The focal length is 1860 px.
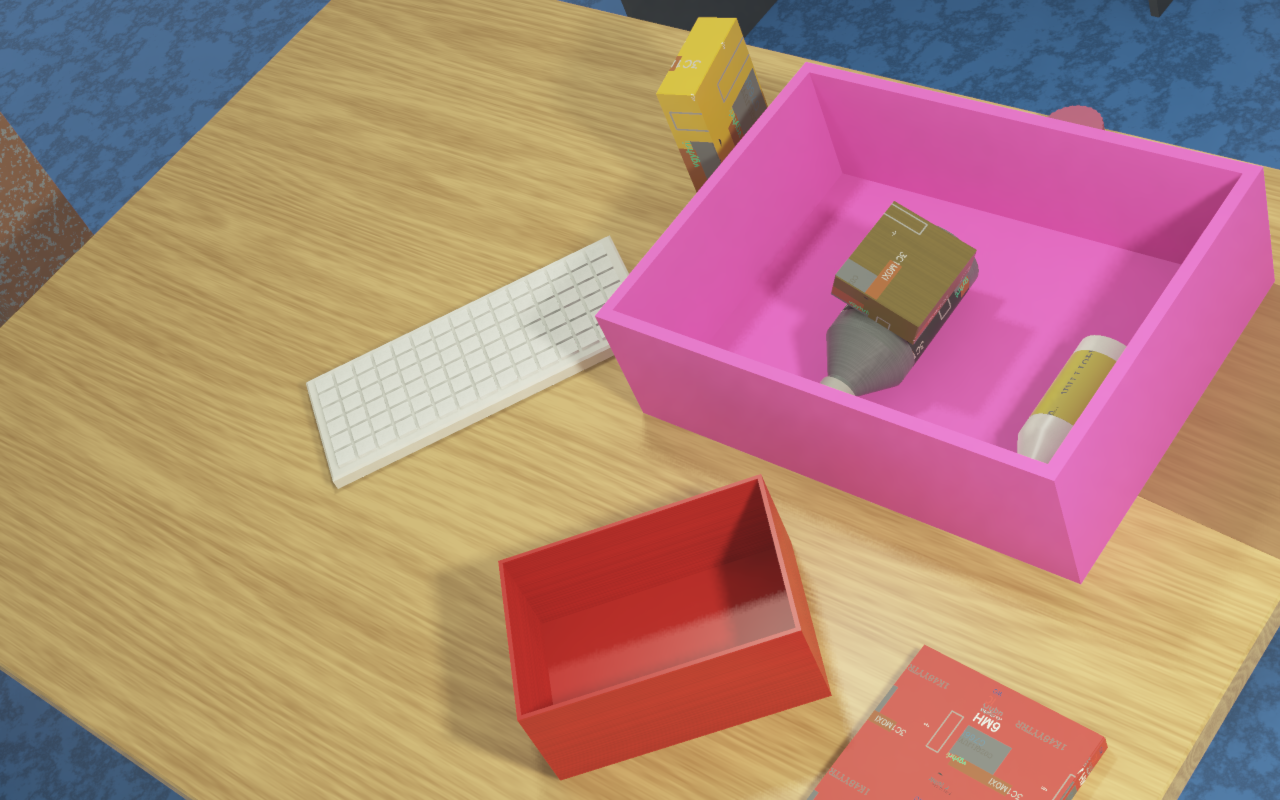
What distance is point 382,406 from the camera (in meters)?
1.594

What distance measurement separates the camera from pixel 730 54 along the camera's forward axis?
5.033 feet

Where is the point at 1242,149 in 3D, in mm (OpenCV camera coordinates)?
(827, -344, 2548)

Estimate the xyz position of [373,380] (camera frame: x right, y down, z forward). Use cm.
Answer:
(-23.3, -1.7, 161.9)

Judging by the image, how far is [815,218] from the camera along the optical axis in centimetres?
159.3

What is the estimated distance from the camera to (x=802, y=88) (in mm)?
1534

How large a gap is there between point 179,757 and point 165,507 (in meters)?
0.268

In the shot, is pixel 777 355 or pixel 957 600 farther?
pixel 777 355

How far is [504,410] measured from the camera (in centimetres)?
156.9

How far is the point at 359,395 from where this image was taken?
5.291ft

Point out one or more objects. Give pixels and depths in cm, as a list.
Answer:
- bin [656, 622]: 137.2 cm
- box [903, 272]: 139.0 cm

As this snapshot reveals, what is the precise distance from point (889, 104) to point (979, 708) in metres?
0.521

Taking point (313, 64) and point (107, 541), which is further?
point (313, 64)

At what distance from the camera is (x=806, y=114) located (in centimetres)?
155.0

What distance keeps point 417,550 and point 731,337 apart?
311mm

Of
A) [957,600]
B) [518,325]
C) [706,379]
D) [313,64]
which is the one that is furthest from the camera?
[313,64]

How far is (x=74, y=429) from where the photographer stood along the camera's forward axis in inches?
68.26

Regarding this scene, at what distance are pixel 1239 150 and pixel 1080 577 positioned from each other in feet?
4.759
